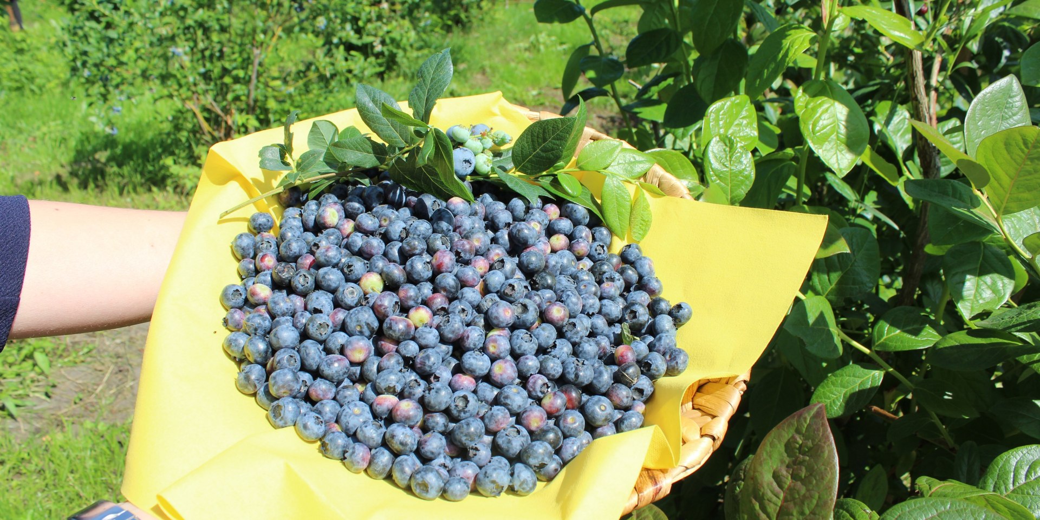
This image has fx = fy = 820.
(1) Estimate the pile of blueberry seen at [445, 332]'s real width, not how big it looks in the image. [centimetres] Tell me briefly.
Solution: The breadth of the pile of blueberry seen at [445, 332] is about 29.6 cm.
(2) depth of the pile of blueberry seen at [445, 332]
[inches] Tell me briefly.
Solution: Looking through the camera, the pile of blueberry seen at [445, 332] is about 20.0 in away.
